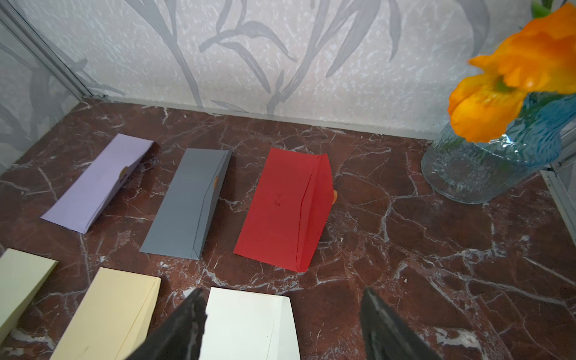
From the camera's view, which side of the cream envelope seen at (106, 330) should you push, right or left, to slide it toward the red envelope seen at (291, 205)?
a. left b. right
a
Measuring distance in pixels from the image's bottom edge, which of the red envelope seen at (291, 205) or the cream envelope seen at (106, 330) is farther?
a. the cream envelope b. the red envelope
b
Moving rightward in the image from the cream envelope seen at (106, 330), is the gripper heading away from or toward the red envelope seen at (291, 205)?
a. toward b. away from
a
